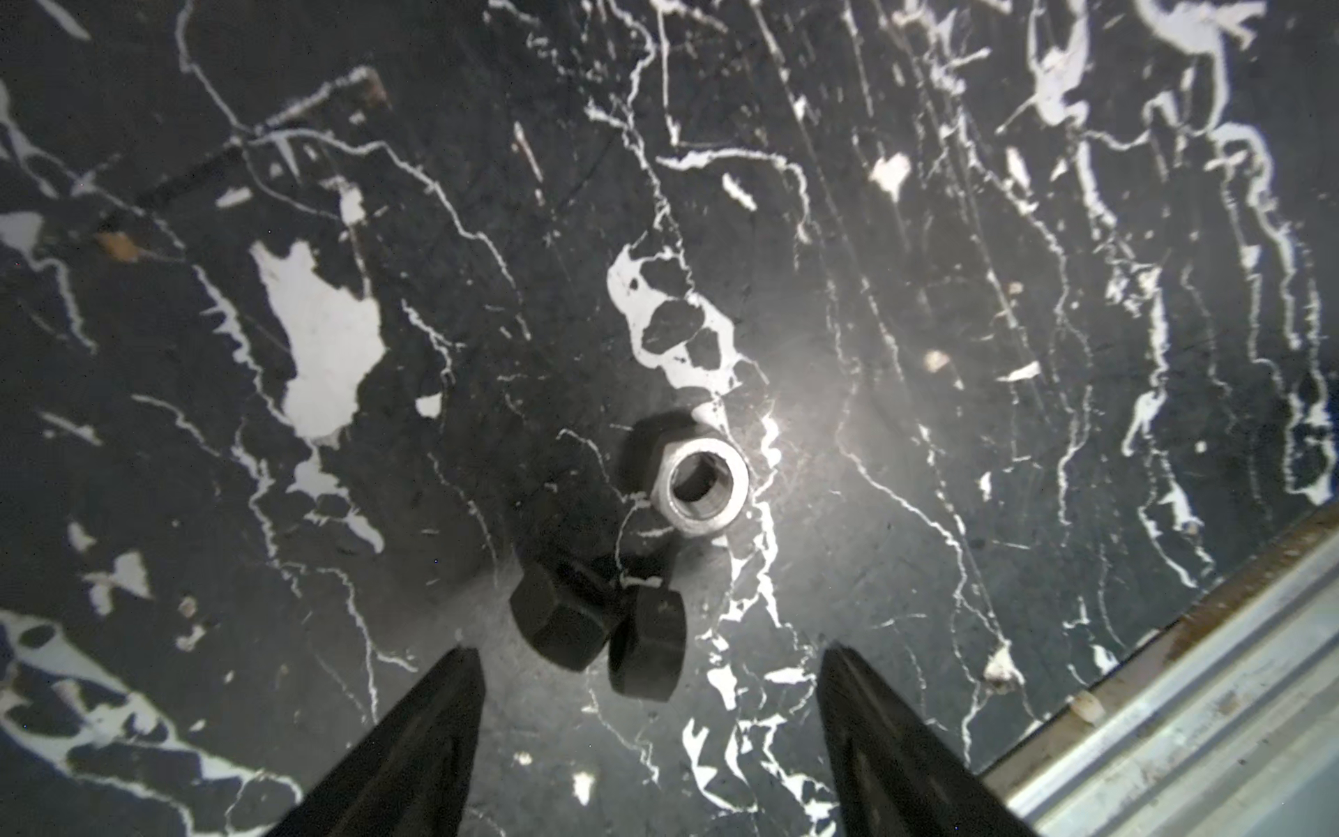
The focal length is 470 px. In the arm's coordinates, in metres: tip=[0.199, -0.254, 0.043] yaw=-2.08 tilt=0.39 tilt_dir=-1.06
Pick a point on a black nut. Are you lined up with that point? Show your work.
Black nut: at (648, 640)
Spot straight below the gripper: (645, 640)
Offset right in the image ≈ 0.001 m
Offset up in the image ≈ 0.000 m
Image right, in the arm's axes = (cos(yaw), sin(yaw)) = (cos(-2.08), sin(-2.08)) = (-0.487, -0.873)
Image up, in the arm's axes = (-sin(yaw), cos(yaw)) = (0.873, -0.487)
Move = offset right * image right + offset up * image up = 0.001 * (-0.487, -0.873) + 0.000 * (0.873, -0.487) = (0.000, -0.001) m
Target = tip + move = (0.199, -0.254) + (0.000, -0.001) = (0.199, -0.255) m
Distance to move = sqrt(0.000^2 + (-0.001)^2) = 0.001 m
Lined up (within 0.02 m)? 0.001 < 0.02, so yes
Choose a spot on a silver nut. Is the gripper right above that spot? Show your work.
Silver nut: at (699, 475)
Spot straight below the gripper: (645, 640)
Offset right in the image ≈ 0.019 m
Offset up in the image ≈ 0.029 m
Image right, in the arm's axes = (cos(yaw), sin(yaw)) = (cos(-2.08), sin(-2.08)) = (-0.487, -0.873)
Image up, in the arm's axes = (-sin(yaw), cos(yaw)) = (0.873, -0.487)
Move = offset right * image right + offset up * image up = 0.019 * (-0.487, -0.873) + 0.029 * (0.873, -0.487) = (0.016, -0.031) m
Target = tip + move = (0.199, -0.254) + (0.016, -0.031) = (0.215, -0.285) m
Distance to move = sqrt(0.016^2 + (-0.031)^2) = 0.035 m
Lined up (within 0.02 m)? 0.035 >= 0.02, so no
